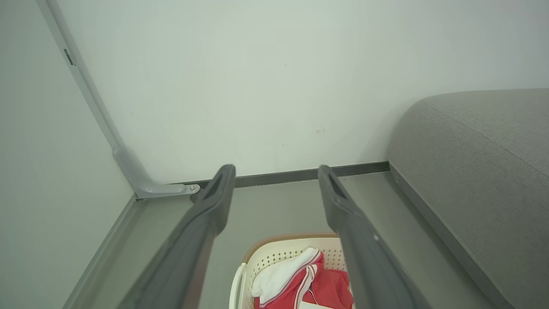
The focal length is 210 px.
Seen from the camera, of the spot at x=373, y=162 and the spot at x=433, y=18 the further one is the spot at x=373, y=162.
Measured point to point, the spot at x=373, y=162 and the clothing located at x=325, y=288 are fifty-one centimetres apart.
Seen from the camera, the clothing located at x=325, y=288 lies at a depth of forty-one centimetres.
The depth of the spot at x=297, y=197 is seventy-one centimetres.
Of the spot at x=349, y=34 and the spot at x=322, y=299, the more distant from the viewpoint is the spot at x=349, y=34.
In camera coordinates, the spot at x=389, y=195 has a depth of seventy centimetres.
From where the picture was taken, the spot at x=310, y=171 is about seventy-six centimetres away.
